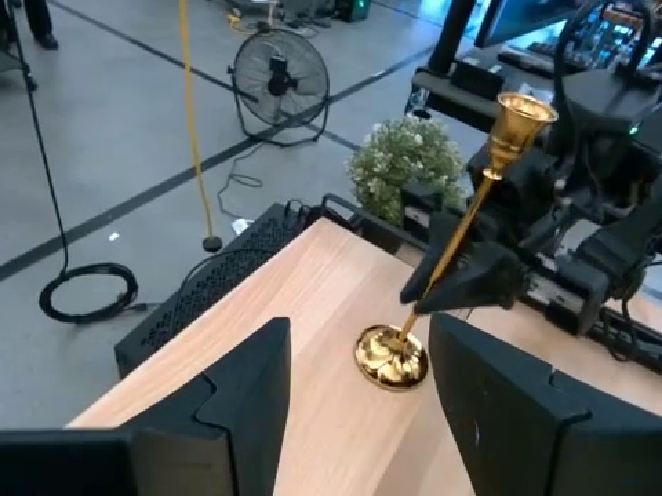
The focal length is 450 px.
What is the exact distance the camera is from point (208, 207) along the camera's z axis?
2.021 metres

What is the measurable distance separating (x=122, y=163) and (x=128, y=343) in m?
1.558

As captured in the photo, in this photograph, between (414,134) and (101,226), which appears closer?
(414,134)

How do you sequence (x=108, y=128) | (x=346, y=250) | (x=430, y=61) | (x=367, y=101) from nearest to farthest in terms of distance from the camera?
(x=346, y=250)
(x=430, y=61)
(x=108, y=128)
(x=367, y=101)

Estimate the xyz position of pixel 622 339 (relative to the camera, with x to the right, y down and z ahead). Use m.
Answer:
(0.439, 0.138, 0.681)

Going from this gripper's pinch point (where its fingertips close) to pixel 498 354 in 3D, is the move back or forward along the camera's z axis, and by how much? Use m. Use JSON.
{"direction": "back", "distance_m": 0.029}

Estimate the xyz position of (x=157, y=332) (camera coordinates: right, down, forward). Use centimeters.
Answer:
(-33.0, 16.2, 83.6)

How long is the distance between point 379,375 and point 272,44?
7.845 feet

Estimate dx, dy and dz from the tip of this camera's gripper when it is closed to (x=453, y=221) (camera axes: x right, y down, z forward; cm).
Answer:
(9.2, -4.2, 25.4)

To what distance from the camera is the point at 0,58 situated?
237.7 centimetres

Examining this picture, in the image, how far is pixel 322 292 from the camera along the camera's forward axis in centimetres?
43.8

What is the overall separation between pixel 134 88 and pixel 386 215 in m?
2.619

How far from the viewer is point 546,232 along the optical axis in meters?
0.345

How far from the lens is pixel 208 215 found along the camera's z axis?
1.964 meters

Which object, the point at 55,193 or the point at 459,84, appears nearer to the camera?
the point at 459,84

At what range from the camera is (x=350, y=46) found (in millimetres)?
4015

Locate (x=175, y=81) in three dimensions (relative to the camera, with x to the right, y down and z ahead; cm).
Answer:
(-101.3, -108.4, 287.8)

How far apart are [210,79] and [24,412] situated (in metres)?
2.432

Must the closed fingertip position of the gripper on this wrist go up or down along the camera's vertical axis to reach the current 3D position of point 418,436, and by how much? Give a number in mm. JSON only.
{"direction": "down", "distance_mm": 194}

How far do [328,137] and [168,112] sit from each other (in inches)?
37.51

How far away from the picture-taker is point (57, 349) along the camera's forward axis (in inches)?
53.33

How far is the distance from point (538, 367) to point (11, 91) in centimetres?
304.7

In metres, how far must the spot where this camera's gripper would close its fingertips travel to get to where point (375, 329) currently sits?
0.314

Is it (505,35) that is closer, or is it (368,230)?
(368,230)

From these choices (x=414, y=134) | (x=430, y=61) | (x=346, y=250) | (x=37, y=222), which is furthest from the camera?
(x=37, y=222)

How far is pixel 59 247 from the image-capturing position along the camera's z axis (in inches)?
65.28

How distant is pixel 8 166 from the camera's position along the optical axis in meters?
1.933
